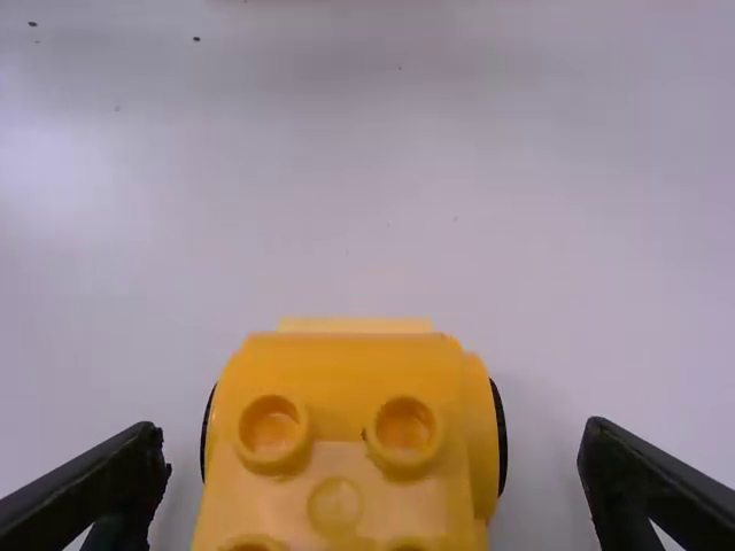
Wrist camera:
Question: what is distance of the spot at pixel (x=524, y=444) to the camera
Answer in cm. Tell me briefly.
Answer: The distance between the lens and the spot at pixel (x=524, y=444) is 11.1 cm.

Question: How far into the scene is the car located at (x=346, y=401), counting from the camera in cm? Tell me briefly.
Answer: From the viewpoint of this photo, the car located at (x=346, y=401) is 6.8 cm away.

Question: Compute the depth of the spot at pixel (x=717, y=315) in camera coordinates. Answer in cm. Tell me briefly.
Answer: The camera sees the spot at pixel (x=717, y=315) at a depth of 13.4 cm.

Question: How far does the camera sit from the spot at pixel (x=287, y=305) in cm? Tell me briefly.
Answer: The estimated depth of the spot at pixel (x=287, y=305) from the camera is 13.8 cm.

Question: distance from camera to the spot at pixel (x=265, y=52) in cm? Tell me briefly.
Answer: Seen from the camera, the spot at pixel (x=265, y=52) lies at a depth of 24.4 cm.

